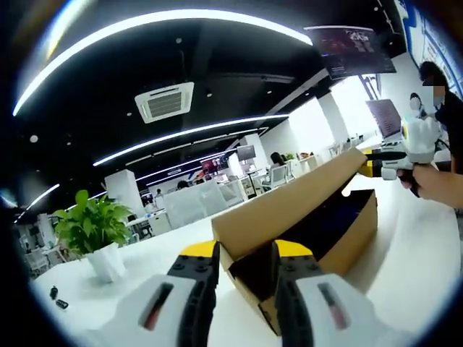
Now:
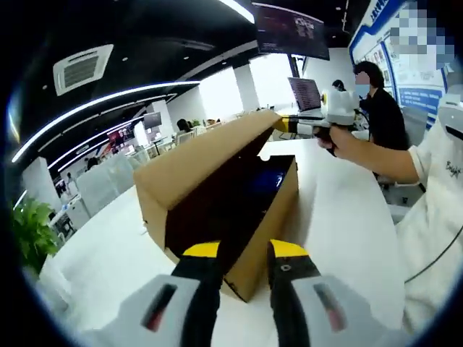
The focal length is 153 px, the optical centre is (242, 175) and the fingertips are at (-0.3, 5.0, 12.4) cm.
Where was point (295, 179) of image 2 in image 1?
[374, 216]
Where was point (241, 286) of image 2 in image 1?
[273, 317]
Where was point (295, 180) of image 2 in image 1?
[374, 216]
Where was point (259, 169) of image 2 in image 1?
[337, 206]
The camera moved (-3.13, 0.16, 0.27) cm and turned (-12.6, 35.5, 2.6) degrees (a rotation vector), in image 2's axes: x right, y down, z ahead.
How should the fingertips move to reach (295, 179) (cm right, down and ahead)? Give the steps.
Match in image 1: (374, 216)
Lens distortion: too large to triangulate
Depth ~ 33.5 cm
Right of the camera ~ 12.1 cm
Down from the camera ~ 1.0 cm
From the fingertips = (right, down, depth) - fingertips = (12.1, 1.0, 33.5) - (-0.3, 5.0, 12.4) = (12.4, -4.0, 21.1) cm
Would closing now pinch that exact spot? no
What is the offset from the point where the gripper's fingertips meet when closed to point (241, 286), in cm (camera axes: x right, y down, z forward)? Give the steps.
Match in image 1: (273, 317)
Lens distortion: too large to triangulate
Depth ~ 14.4 cm
Right of the camera ~ -0.2 cm
Down from the camera ~ 13.0 cm
From the fingertips = (right, down, depth) - fingertips = (-0.2, 13.0, 14.4) - (-0.3, 5.0, 12.4) = (0.1, 8.0, 2.0) cm
Would closing now pinch that exact spot? no
